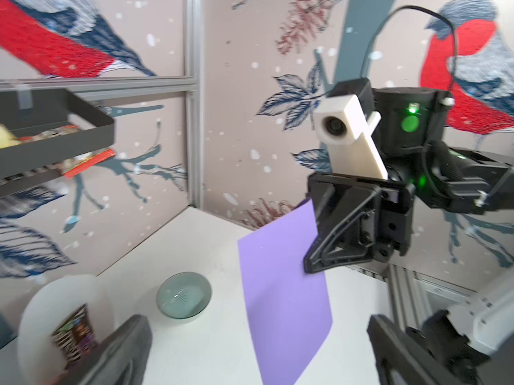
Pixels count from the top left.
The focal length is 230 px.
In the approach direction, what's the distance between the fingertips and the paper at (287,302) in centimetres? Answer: 5.2 centimetres
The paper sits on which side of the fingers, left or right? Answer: Right
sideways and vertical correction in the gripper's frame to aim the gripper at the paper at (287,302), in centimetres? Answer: 1.8 centimetres to the right; 5.1 centimetres down
